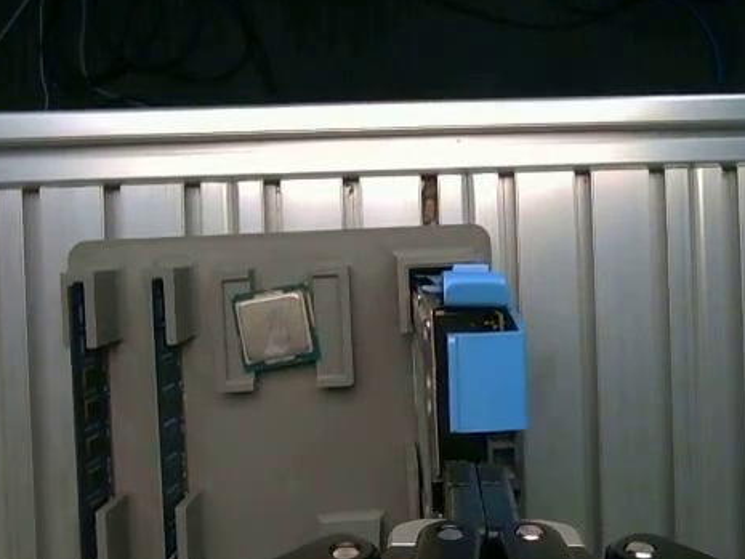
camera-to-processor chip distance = 11.9 inches
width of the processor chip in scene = 1.4 inches
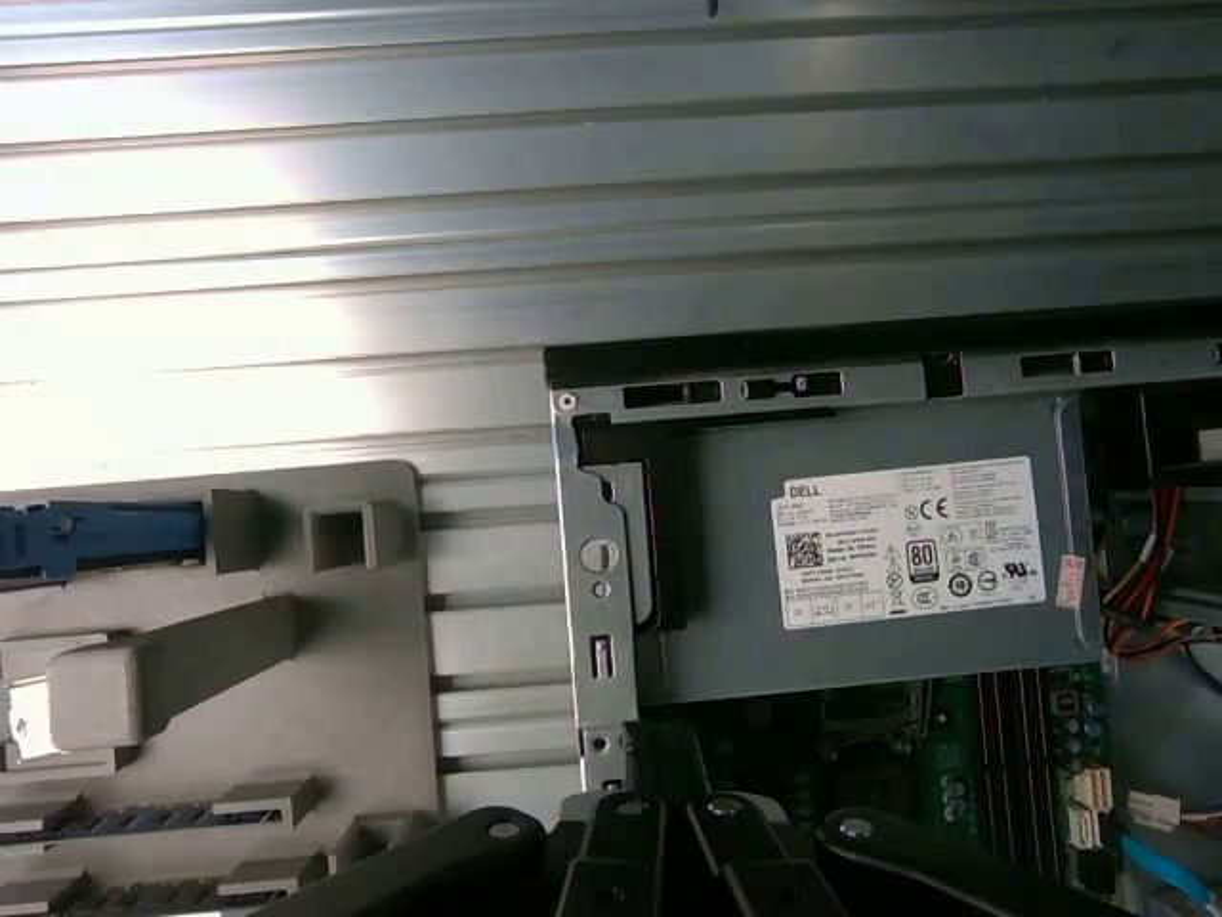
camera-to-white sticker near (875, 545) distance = 8.6 inches
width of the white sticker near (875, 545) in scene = 1.6 inches
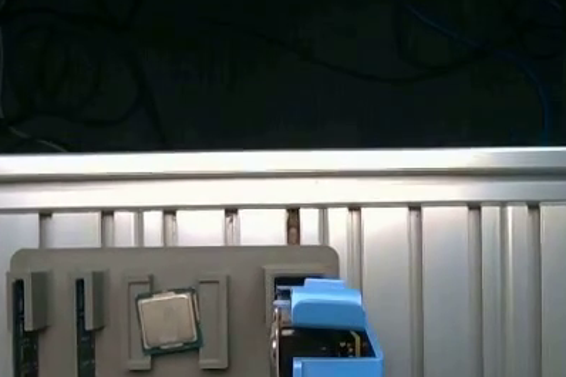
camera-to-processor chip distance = 13.6 inches
